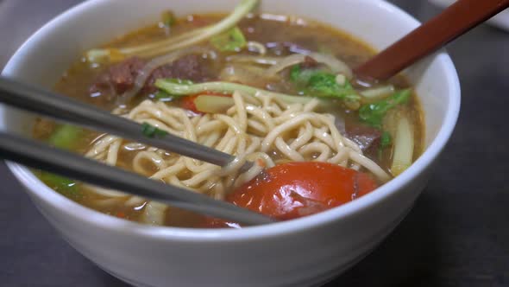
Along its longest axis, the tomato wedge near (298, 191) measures 6.0cm.
